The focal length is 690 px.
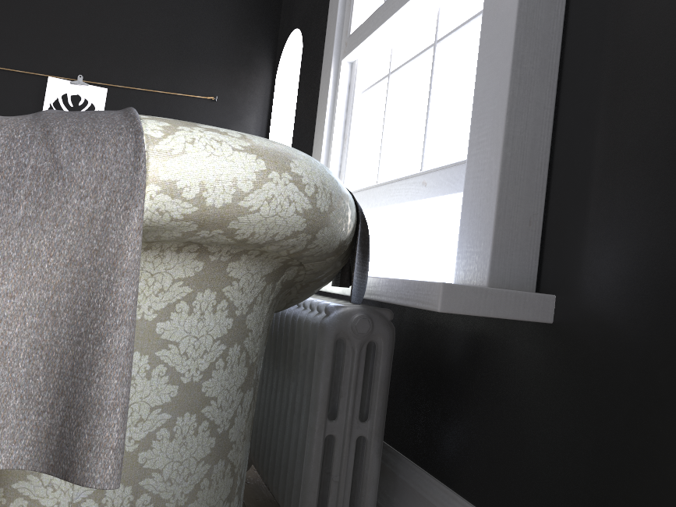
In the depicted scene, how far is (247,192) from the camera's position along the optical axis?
1.12 m

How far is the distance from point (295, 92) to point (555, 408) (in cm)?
425

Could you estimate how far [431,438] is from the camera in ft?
6.99

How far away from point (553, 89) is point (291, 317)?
3.80 ft

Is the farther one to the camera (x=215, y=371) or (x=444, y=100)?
(x=444, y=100)

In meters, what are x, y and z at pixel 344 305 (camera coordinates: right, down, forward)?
(0.02, 0.16, 2.08)

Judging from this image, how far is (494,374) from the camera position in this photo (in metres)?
1.83

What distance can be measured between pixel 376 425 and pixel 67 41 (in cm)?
411

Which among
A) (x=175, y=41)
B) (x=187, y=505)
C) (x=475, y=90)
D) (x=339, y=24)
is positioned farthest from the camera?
(x=175, y=41)

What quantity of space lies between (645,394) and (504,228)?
0.51 m

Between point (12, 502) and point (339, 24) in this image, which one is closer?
point (12, 502)

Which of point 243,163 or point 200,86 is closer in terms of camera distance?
point 243,163

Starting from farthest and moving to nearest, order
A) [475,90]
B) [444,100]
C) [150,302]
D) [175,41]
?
[175,41]
[444,100]
[475,90]
[150,302]

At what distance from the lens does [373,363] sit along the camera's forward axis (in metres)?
2.18

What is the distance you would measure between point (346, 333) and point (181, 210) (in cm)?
107

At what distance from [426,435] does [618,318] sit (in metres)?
0.93

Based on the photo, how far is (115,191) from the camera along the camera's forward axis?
3.27 feet

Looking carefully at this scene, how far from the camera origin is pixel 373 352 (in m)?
2.18

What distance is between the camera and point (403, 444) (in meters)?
2.32

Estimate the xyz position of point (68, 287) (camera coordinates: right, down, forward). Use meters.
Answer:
(-0.38, 0.05, 0.98)

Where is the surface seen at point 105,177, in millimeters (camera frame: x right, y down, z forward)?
(-332, -108, 992)

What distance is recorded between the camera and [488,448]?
181 cm

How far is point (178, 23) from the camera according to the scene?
5.24 m
